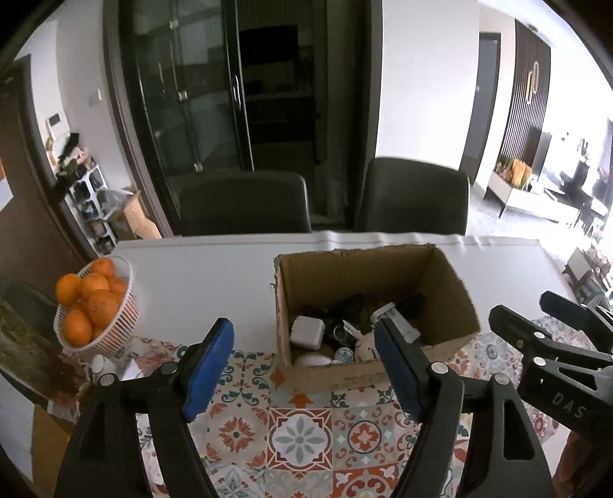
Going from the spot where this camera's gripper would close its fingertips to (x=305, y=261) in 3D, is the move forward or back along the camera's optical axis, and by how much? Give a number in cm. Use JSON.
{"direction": "forward", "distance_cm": 17.2}

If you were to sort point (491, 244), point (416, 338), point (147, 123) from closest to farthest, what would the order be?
point (416, 338) < point (491, 244) < point (147, 123)

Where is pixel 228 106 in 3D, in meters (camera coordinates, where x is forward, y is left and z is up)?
(1.080, 0.425, 0.876)

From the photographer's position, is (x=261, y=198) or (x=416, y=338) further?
(x=261, y=198)

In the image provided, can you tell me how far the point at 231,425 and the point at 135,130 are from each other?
1677 millimetres

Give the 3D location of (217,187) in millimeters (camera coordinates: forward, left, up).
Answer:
(569, 226, 193)

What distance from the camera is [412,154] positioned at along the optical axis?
1.181m

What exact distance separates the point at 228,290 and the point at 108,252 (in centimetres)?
174.7

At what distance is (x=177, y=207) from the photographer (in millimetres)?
1572

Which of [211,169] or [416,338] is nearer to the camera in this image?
[416,338]

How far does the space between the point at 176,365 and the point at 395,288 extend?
354 millimetres

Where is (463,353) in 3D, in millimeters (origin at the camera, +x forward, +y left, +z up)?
(330, -289, -167)

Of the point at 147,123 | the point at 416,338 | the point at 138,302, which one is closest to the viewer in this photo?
the point at 416,338

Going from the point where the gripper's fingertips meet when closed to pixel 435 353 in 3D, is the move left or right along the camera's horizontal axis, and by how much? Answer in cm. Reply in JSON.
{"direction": "right", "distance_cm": 14.8}

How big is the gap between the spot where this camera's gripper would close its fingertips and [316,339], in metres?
0.208

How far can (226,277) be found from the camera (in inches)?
18.75

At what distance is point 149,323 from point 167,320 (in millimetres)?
43

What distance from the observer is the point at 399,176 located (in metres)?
0.649

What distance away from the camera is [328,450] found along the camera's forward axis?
0.248 metres

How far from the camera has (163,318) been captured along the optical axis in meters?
0.404

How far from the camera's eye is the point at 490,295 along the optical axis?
0.407m

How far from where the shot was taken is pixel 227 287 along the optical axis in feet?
1.504

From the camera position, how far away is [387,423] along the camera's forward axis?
0.269 m

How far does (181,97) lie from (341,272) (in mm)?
1422

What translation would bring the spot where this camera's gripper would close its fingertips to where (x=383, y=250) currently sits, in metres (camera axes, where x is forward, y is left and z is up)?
(0.173, -0.106, 0.048)

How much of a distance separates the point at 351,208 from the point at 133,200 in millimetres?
1568

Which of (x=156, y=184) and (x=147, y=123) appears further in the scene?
(x=156, y=184)
